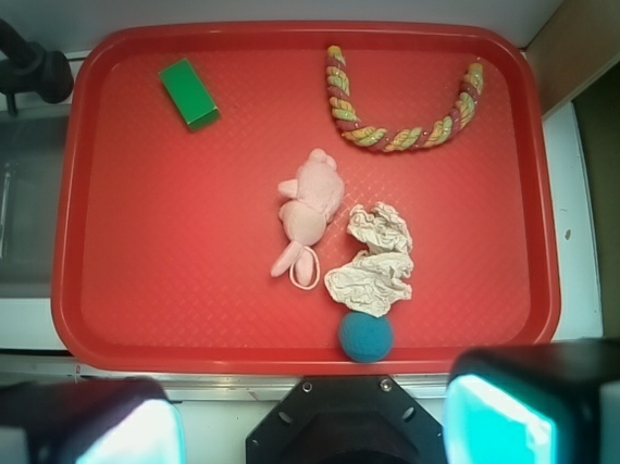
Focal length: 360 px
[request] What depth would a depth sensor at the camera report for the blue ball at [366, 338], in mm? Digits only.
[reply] 255
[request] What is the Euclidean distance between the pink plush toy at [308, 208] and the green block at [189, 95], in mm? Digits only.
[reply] 146
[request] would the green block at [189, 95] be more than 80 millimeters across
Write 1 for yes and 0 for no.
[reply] 0
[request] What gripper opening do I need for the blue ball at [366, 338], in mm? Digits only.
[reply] 40
